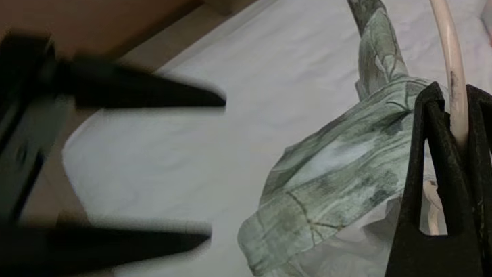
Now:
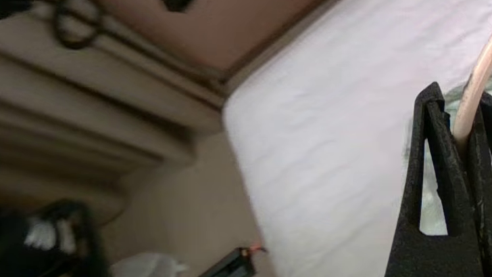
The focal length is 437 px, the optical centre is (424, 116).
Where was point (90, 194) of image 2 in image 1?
out of view
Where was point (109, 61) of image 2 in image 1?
out of view
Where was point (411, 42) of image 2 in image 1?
[300, 76]
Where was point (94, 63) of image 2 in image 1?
out of view
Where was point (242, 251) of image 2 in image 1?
out of view
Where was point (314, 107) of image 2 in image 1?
[191, 145]
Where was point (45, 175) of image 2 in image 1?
out of view
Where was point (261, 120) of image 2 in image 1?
[121, 161]
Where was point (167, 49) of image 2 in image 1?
out of view
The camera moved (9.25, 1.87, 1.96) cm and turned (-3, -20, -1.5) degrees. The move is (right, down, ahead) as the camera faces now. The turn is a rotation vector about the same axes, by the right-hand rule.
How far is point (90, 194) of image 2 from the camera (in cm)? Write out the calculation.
In image 1: out of view, so can't triangulate
Depth ~ 168.0 cm
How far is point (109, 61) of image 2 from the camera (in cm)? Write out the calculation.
In image 1: out of view, so can't triangulate
Depth ~ 135.9 cm
